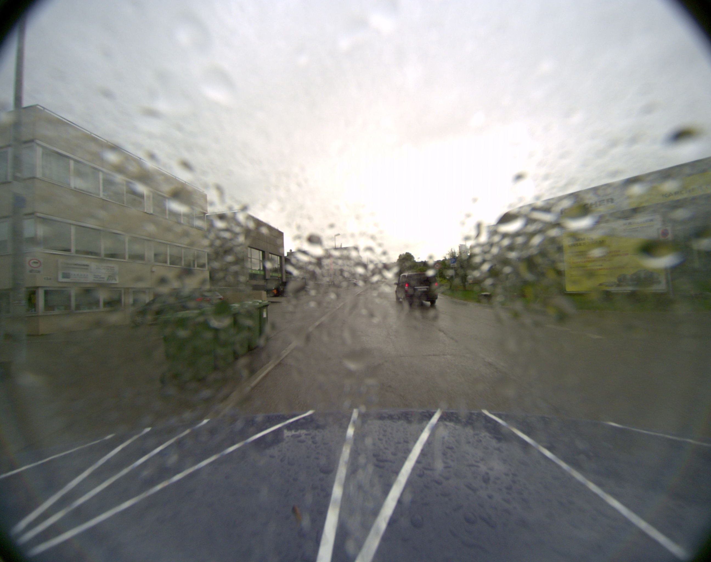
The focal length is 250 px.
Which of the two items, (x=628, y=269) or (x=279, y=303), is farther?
(x=279, y=303)

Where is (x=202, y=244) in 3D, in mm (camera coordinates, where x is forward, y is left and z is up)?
(20253, 12492, 3152)

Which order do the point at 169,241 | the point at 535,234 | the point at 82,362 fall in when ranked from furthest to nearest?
the point at 535,234 > the point at 169,241 > the point at 82,362

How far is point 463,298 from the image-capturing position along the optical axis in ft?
58.4

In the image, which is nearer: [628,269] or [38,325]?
[38,325]

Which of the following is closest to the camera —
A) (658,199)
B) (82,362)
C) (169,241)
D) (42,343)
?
(82,362)

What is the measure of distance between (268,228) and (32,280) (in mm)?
21771

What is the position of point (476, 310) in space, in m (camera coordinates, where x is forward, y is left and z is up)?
(11.81, -5.68, -1.27)

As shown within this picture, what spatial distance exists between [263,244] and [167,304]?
66.3 feet

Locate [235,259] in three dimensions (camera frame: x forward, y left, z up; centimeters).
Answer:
(3193, 1556, 313)

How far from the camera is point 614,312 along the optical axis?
10298 mm

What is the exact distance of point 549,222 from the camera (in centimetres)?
2381

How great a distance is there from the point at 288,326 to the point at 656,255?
17089 millimetres

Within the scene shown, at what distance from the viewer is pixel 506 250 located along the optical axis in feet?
94.8

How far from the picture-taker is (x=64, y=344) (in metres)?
8.08

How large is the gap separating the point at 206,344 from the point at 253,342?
5.36ft

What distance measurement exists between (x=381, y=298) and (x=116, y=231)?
683 inches

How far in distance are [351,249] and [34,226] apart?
69.2m

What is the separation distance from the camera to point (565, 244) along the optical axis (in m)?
14.2

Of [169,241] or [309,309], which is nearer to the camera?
[309,309]

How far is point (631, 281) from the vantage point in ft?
40.6

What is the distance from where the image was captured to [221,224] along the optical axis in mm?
26236

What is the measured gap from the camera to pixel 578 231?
13.7 meters
